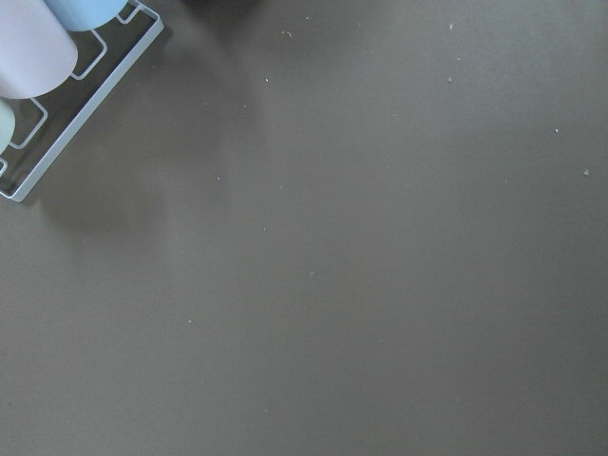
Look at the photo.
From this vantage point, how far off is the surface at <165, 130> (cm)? 43.6 cm
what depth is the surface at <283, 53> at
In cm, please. 45.0 cm
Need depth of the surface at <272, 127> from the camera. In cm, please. 43.5 cm
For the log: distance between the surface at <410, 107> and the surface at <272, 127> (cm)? 13.8 cm
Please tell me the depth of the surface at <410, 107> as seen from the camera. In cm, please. 43.7 cm
